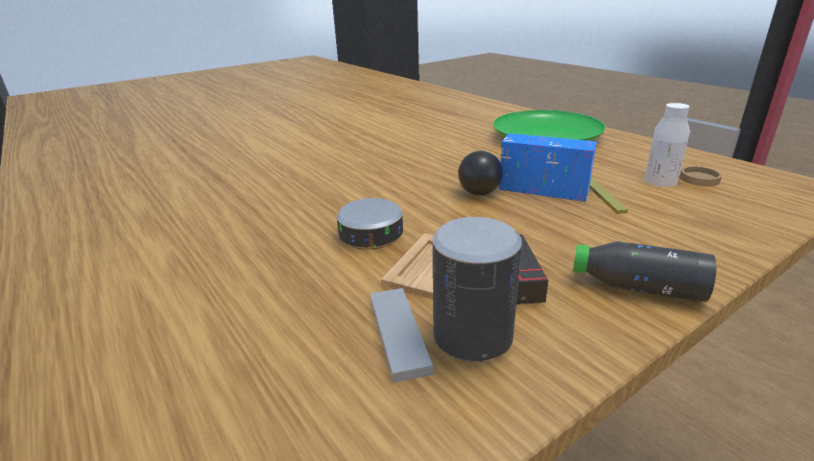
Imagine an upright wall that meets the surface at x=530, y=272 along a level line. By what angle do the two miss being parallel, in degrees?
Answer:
about 90°
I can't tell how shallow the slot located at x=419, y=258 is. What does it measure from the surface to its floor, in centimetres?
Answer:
about 0.5 centimetres
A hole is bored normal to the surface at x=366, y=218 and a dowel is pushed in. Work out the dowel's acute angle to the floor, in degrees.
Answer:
about 90°
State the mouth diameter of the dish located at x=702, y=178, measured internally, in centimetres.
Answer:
about 4.8 centimetres
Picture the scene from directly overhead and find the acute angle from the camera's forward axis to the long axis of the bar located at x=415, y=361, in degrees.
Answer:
about 12°
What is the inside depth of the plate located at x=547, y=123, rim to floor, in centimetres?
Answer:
about 2.4 centimetres
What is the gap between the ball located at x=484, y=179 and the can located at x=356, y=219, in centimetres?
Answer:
about 12.2 centimetres
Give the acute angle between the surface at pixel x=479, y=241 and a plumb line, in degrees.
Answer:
about 90°
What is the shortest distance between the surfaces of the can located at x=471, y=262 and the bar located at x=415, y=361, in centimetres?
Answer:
about 1.2 centimetres
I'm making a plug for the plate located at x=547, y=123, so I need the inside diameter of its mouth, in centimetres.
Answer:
about 20.9 centimetres
